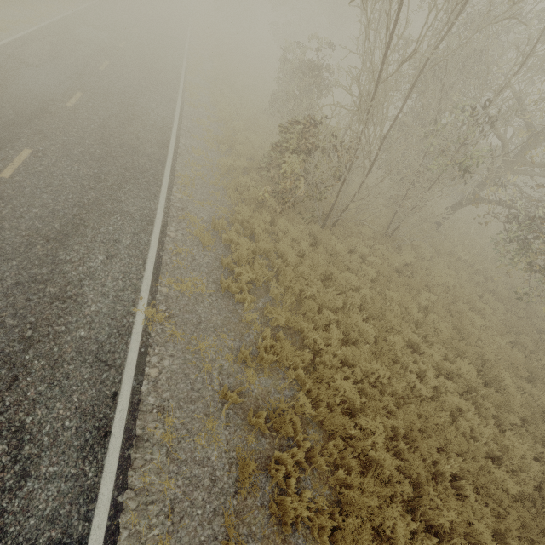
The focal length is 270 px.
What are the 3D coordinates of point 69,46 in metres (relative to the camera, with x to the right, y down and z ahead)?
(-10.25, -11.41, 13.76)

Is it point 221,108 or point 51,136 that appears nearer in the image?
point 51,136

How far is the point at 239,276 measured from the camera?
7637 millimetres

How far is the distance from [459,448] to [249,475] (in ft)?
17.1

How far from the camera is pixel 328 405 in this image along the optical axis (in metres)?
6.18

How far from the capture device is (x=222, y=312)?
670cm

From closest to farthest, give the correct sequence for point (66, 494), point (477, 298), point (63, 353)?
point (66, 494) → point (63, 353) → point (477, 298)

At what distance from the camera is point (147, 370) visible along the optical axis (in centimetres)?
520

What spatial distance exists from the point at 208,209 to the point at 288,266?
336 cm

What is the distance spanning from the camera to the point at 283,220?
10039 mm

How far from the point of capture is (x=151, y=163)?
9516 mm

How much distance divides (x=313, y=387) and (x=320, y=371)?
38cm

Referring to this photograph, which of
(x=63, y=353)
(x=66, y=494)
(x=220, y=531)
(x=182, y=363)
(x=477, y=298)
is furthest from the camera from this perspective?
(x=477, y=298)

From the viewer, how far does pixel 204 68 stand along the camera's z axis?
20.7 m

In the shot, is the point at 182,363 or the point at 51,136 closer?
the point at 182,363

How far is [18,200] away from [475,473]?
39.5 feet

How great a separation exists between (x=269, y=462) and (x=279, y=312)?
10.1 ft

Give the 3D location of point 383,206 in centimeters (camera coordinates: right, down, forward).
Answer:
(566, -336, 1389)

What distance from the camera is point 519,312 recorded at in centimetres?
1171

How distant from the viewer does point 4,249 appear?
5.55 meters

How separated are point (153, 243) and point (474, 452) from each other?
9419 mm

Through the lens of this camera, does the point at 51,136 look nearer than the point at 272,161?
Yes

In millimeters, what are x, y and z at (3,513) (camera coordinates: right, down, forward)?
(-3322, 2974, 3369)
